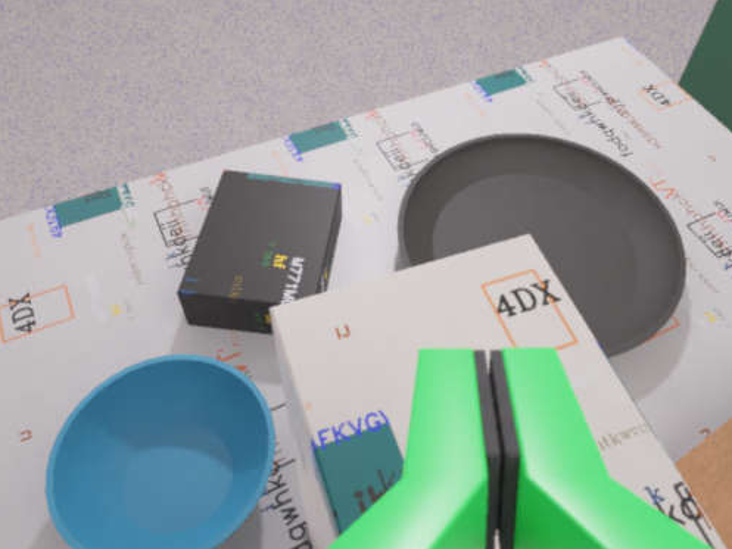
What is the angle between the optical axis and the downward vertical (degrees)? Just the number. 35
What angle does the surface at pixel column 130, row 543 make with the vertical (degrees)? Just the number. 40
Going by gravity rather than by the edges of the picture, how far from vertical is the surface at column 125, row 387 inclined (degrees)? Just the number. 18
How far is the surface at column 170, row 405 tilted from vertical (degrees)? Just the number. 41
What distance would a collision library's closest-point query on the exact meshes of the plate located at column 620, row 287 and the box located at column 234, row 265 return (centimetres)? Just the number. 3.8
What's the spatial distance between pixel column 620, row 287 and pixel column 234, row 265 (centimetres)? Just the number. 23.7
